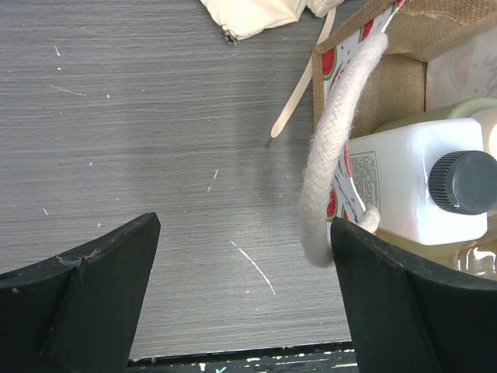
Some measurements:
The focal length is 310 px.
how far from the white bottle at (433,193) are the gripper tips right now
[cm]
approx 11 centimeters
